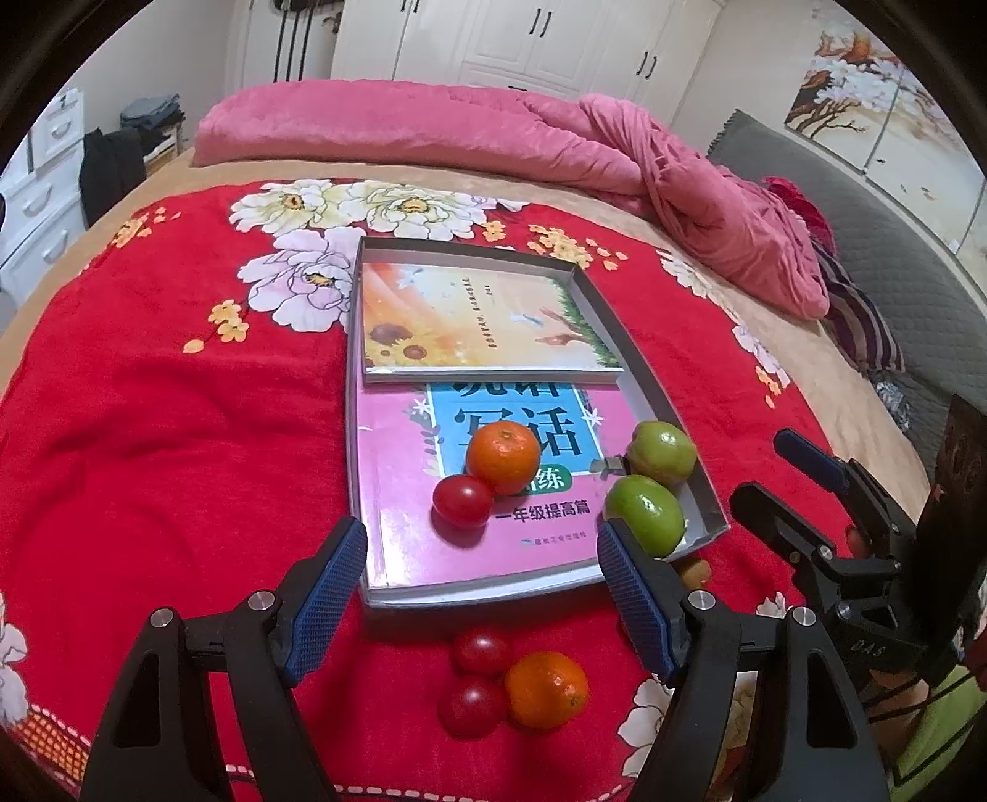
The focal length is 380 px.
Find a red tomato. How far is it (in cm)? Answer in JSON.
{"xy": [461, 500], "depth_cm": 18.1}
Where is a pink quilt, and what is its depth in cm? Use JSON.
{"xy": [601, 145], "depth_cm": 62.7}
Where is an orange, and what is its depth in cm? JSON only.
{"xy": [546, 686], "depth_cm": 14.0}
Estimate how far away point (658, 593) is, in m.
0.077
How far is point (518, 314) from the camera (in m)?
0.316
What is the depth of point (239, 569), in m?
0.149
